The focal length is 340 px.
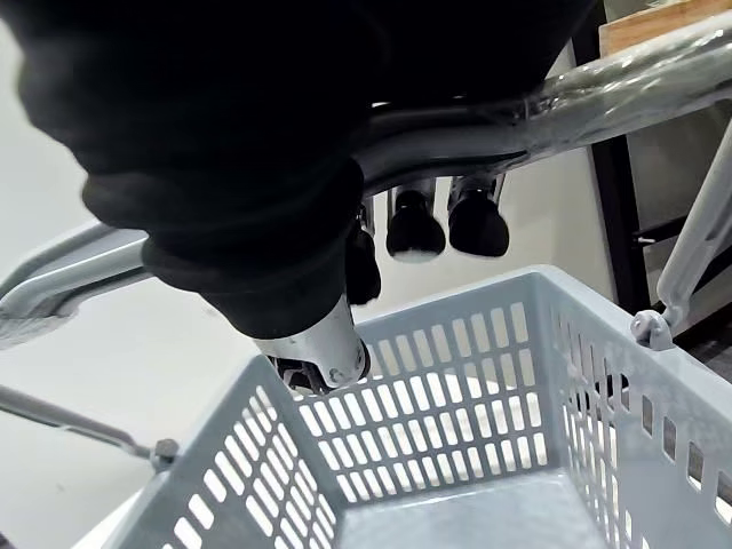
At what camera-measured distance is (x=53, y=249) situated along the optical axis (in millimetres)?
138

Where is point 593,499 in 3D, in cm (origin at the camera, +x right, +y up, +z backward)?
(17.4, -15.7, -25.0)

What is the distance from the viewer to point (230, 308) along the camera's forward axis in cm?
8.7

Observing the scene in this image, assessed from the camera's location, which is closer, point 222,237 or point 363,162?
point 222,237

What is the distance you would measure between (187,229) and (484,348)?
27.3 cm

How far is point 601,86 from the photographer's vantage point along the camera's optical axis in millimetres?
96

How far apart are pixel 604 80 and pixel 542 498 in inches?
12.59

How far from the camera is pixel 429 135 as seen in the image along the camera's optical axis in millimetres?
105

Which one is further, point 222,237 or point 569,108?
point 569,108

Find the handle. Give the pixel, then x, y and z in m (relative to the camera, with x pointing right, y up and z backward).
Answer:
(548,120), at (0.056, 0.048, -0.101)

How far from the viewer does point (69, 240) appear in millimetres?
136

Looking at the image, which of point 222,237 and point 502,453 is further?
point 502,453

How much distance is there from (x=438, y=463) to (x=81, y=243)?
1.090ft

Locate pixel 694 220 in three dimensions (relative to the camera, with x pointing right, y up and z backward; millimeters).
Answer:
(137, 26, -137)

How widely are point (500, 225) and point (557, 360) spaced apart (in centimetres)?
19.2

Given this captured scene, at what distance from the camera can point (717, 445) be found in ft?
0.392

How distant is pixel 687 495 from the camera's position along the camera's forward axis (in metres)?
0.140

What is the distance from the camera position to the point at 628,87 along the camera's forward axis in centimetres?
9.4
